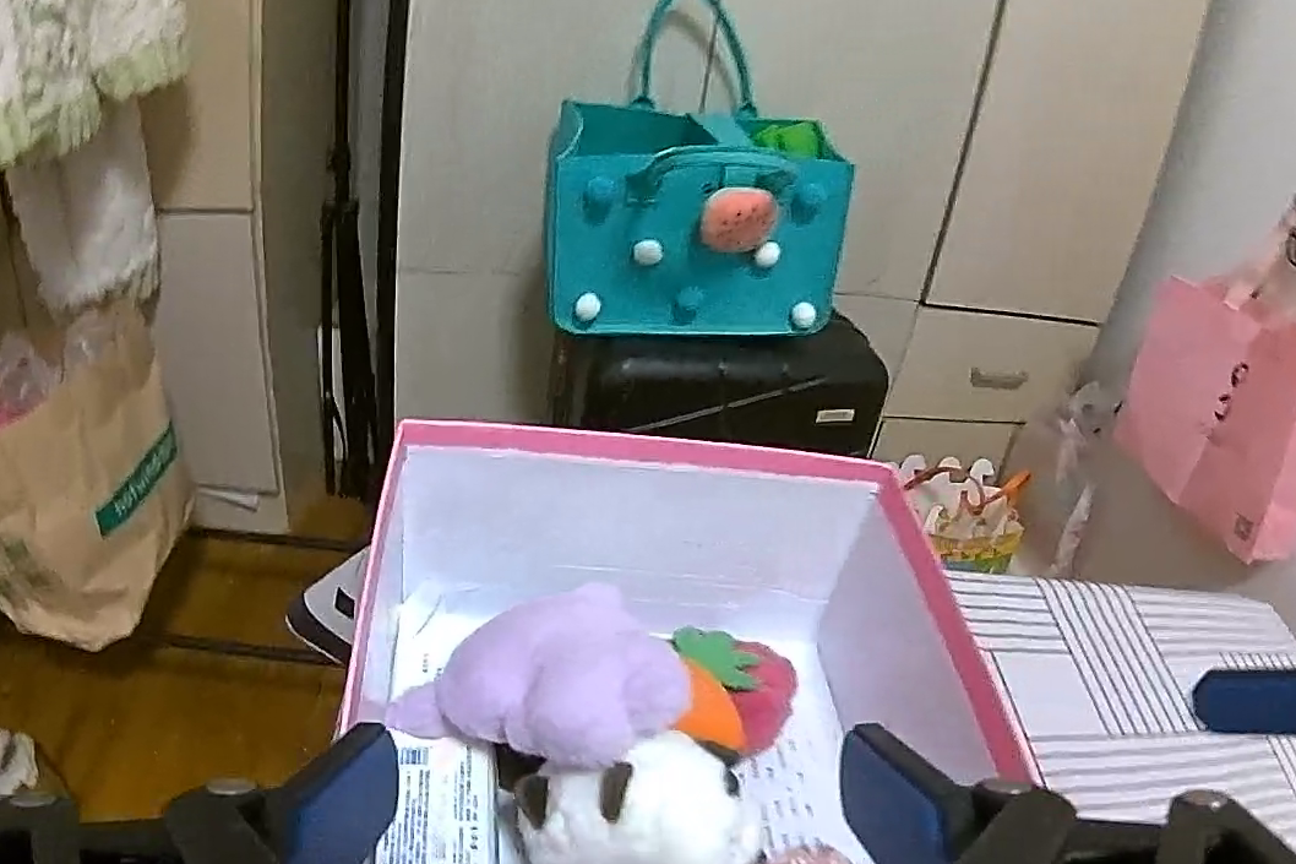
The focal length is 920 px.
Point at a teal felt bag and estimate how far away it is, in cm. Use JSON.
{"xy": [700, 231], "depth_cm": 82.6}
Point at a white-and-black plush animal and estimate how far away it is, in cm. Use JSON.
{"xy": [638, 825], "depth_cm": 27.0}
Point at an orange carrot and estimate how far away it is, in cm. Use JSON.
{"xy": [706, 715], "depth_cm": 32.1}
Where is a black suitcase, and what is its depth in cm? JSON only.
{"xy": [718, 378], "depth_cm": 91.3}
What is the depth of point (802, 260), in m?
0.88
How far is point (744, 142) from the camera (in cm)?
81.1
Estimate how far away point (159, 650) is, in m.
1.16
